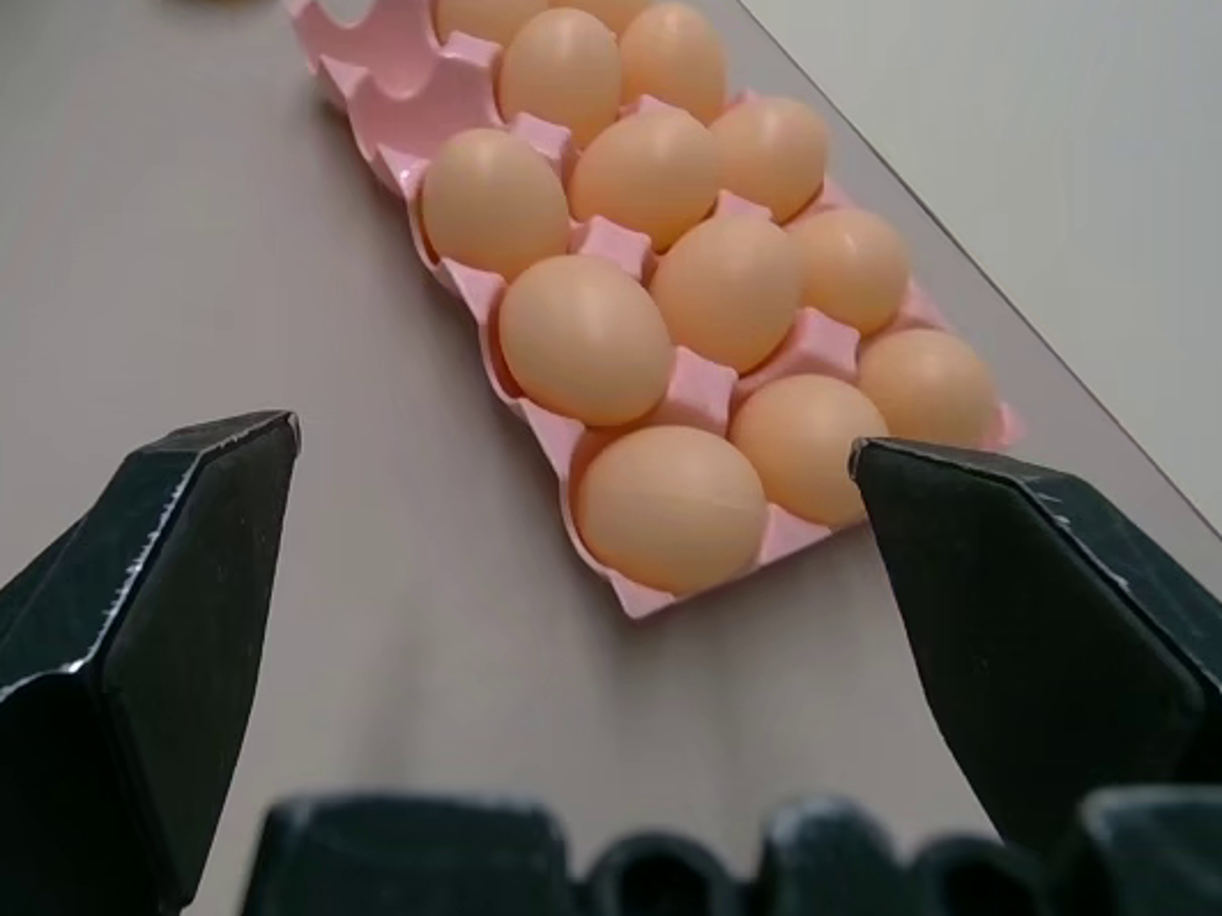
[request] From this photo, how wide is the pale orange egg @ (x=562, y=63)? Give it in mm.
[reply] The pale orange egg @ (x=562, y=63): about 38 mm.
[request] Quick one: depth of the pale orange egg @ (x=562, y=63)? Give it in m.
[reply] Roughly 0.279 m.
